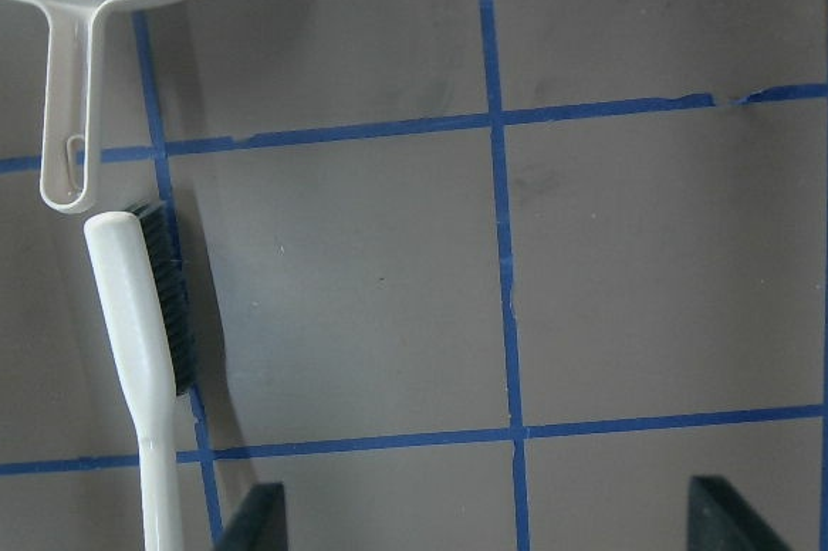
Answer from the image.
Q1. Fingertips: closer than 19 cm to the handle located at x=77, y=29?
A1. no

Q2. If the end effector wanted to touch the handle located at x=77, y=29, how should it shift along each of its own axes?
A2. left 23.7 cm, up 17.6 cm, forward 26.7 cm

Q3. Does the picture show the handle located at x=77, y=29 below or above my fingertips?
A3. above

